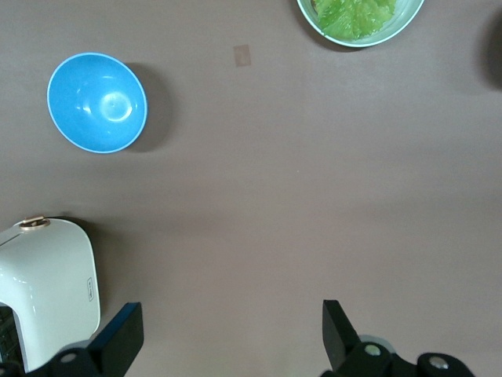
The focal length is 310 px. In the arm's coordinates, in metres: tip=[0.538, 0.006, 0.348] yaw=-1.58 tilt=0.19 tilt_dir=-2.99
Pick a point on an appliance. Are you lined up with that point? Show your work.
Appliance: at (47, 291)
Spot straight below the gripper: (240, 172)
Error right in the picture ~ -0.257 m
Error up in the picture ~ -0.124 m
Picture right, in the arm's axes = (cos(yaw), sin(yaw)) = (cos(-1.58), sin(-1.58)) = (-0.009, -1.000)
Picture up, in the arm's axes = (-sin(yaw), cos(yaw)) = (1.000, -0.009)
Move = error right * picture right + error up * picture up = -0.257 * (-0.009, -1.000) + (-0.124) * (1.000, -0.009) = (-0.122, 0.258) m
Target = tip + move = (0.538, 0.006) + (-0.122, 0.258) = (0.416, 0.264) m
Distance to move = sqrt((-0.122)**2 + 0.258**2) = 0.285 m
Lined up (within 0.02 m)? 0.285 >= 0.02, so no
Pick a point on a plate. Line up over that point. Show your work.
Plate: at (357, 42)
Spot straight below the gripper: (240, 172)
Error right in the picture ~ 0.178 m
Error up in the picture ~ 0.194 m
Picture right, in the arm's axes = (cos(yaw), sin(yaw)) = (cos(-1.58), sin(-1.58)) = (-0.009, -1.000)
Picture up, in the arm's axes = (-sin(yaw), cos(yaw)) = (1.000, -0.009)
Move = error right * picture right + error up * picture up = 0.178 * (-0.009, -1.000) + 0.194 * (1.000, -0.009) = (0.192, -0.180) m
Target = tip + move = (0.538, 0.006) + (0.192, -0.180) = (0.730, -0.174) m
Distance to move = sqrt(0.192**2 + (-0.180)**2) = 0.263 m
Lined up to begin with (within 0.02 m)? 0.263 >= 0.02, so no
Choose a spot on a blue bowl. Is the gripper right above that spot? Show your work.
Blue bowl: at (96, 103)
Spot straight below the gripper: (240, 172)
Error right in the picture ~ -0.216 m
Error up in the picture ~ 0.115 m
Picture right, in the arm's axes = (cos(yaw), sin(yaw)) = (cos(-1.58), sin(-1.58)) = (-0.009, -1.000)
Picture up, in the arm's axes = (-sin(yaw), cos(yaw)) = (1.000, -0.009)
Move = error right * picture right + error up * picture up = -0.216 * (-0.009, -1.000) + 0.115 * (1.000, -0.009) = (0.117, 0.215) m
Target = tip + move = (0.538, 0.006) + (0.117, 0.215) = (0.655, 0.221) m
Distance to move = sqrt(0.117**2 + 0.215**2) = 0.245 m
Lined up (within 0.02 m)? 0.245 >= 0.02, so no
